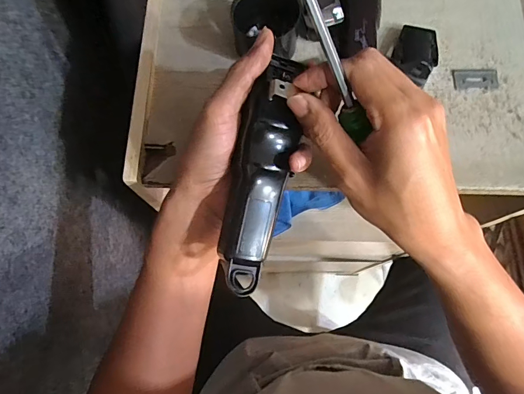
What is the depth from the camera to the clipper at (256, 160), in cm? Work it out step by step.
Edges: (284, 59), (236, 295)
True span across the view ≈ 17.5 cm
Apparent span = sqrt((284 - 236)^2 + (295 - 59)^2) = 241 px
Focal length ≈ 370 px
Distance from the camera = focal length * true span / apparent span = 370 * 17.5 / 241 = 26.9 cm
